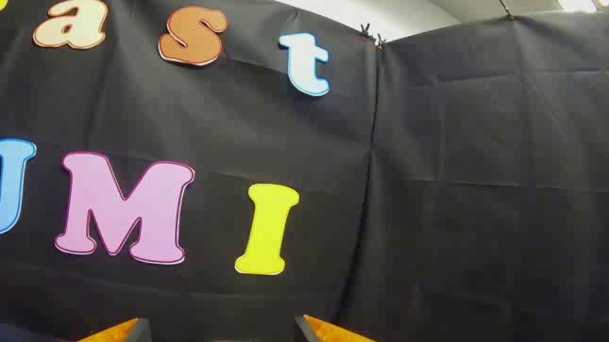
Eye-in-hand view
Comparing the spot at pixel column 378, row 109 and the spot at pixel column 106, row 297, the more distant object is the spot at pixel column 378, row 109.
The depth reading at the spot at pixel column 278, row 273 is 912 millimetres.
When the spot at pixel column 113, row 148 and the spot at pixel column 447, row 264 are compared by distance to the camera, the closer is the spot at pixel column 113, row 148.
